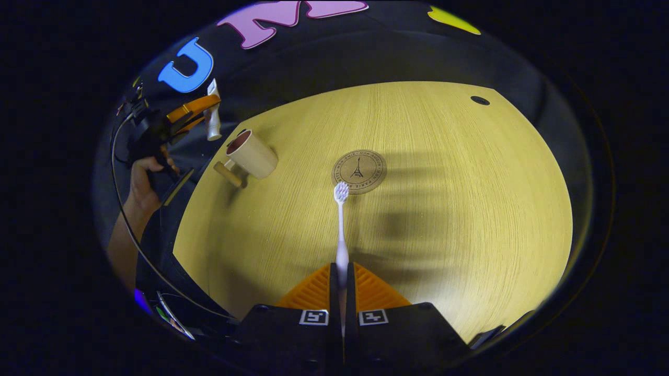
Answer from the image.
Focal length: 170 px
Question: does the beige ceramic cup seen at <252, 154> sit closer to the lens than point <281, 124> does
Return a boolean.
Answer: True

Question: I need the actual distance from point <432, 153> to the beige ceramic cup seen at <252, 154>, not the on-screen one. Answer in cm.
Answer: 31.5 centimeters

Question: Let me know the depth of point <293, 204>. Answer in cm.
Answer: 27.3 centimeters

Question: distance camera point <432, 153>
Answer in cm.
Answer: 23.0 centimeters

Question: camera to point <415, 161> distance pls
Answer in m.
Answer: 0.234 meters

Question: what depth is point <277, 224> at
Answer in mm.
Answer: 264 millimeters

